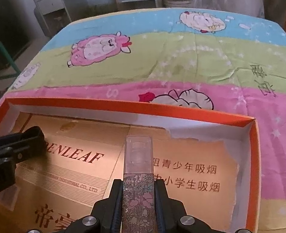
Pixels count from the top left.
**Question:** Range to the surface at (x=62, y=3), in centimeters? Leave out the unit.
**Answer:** 137.4

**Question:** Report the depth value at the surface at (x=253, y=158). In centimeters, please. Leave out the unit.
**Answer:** 11.6

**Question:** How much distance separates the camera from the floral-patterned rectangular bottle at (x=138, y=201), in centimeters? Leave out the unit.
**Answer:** 10.2

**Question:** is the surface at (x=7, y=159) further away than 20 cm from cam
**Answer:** No

